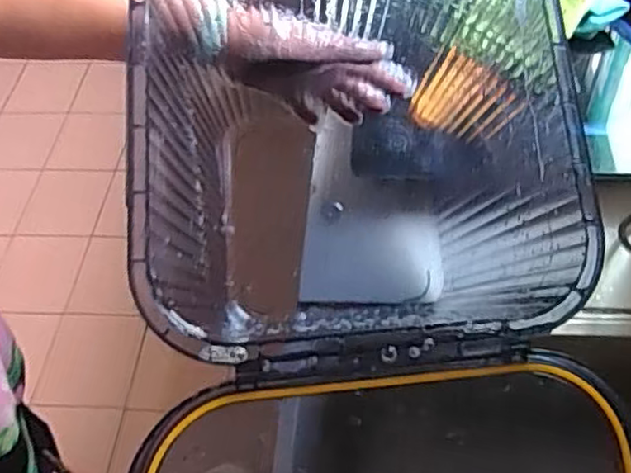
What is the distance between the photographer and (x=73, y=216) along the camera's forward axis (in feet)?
5.55

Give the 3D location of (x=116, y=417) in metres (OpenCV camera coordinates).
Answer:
(-0.406, 0.362, 1.461)

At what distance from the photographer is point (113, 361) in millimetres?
1530

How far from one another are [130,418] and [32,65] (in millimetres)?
1106

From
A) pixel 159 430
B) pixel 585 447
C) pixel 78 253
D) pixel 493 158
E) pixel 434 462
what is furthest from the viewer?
pixel 78 253

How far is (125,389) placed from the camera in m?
1.49

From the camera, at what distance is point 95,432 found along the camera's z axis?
1448 millimetres

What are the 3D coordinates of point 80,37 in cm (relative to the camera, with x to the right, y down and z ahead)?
(-16.0, -13.8, 44.5)

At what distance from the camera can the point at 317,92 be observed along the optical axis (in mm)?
603

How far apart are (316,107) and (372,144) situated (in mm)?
67

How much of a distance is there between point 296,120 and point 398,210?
0.13 metres

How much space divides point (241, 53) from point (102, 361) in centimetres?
117.5

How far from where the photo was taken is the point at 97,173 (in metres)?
1.76

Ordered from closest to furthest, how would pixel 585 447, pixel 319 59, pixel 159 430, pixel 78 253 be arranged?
pixel 159 430
pixel 319 59
pixel 585 447
pixel 78 253

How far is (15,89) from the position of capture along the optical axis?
192.3 centimetres

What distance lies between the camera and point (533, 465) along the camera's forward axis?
69.6 cm

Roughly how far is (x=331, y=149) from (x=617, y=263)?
29.6cm

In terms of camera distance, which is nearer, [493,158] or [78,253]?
[493,158]

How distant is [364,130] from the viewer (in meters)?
0.64

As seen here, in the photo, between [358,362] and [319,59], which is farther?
[319,59]

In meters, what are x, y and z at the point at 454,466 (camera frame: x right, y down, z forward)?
(0.151, 0.240, 0.732)

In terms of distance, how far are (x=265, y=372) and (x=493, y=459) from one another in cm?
47.8

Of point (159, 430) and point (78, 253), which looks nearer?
point (159, 430)
